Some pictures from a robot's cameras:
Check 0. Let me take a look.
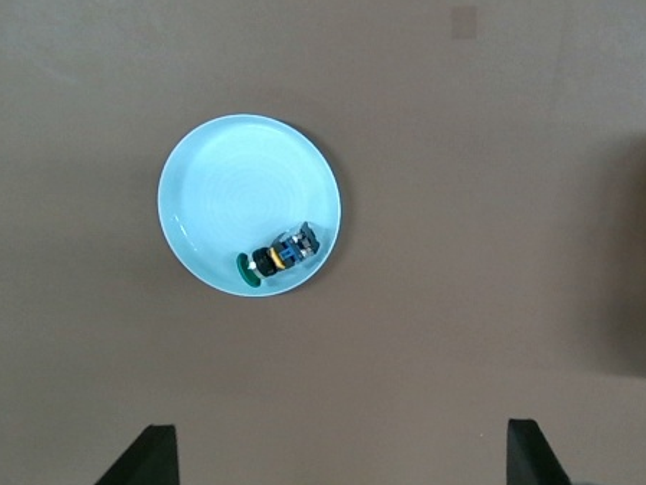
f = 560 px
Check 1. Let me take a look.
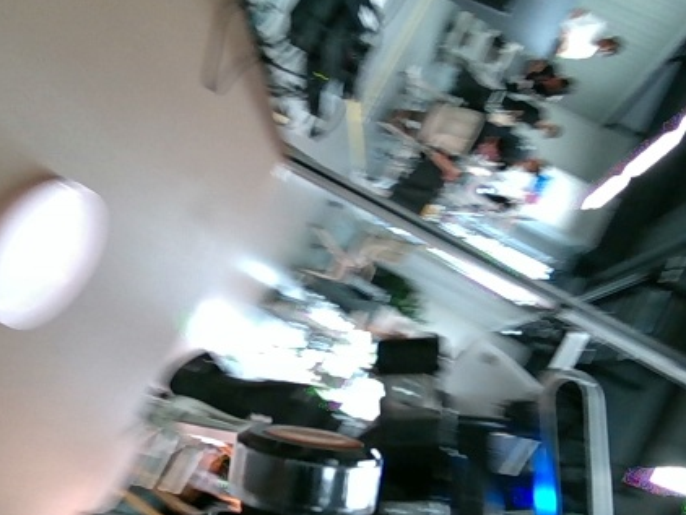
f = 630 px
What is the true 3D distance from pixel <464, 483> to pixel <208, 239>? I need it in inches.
Approx. 39.2in.
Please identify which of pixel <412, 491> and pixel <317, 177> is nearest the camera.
Pixel <412, 491>.
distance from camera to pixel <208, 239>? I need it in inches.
Approx. 47.4in.
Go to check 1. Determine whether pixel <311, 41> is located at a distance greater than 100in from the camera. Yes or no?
No.
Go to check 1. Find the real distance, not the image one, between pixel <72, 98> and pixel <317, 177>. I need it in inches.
Approx. 30.2in.
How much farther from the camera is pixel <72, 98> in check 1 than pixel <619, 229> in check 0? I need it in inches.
5.0in.
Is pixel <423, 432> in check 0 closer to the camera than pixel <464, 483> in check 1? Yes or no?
No.
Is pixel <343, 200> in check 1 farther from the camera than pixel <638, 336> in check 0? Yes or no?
Yes.
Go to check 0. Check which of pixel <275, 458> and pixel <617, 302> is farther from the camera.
Pixel <275, 458>.
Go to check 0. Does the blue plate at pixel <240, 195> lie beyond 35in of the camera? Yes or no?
No.
